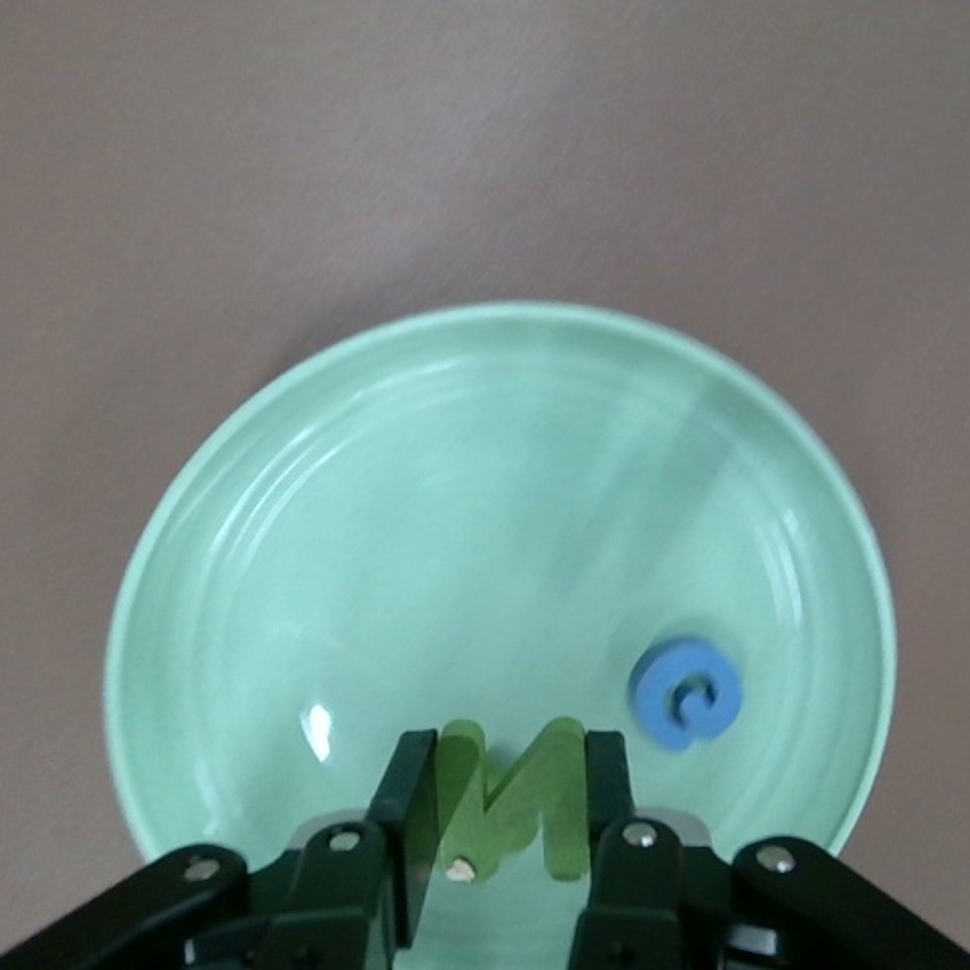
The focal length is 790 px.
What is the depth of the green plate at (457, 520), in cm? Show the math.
Actual size ≈ 18.5 cm
Edges: (121, 591), (884, 571)
Apparent size = √((884 − 121)² + (591 − 571)²) = 763 px
Distance = focal length × actual size ÷ apparent size = 790 × 18.5 ÷ 763 = 19.2 cm
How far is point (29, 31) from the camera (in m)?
0.180
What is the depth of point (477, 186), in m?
0.198
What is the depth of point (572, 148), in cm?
19.9
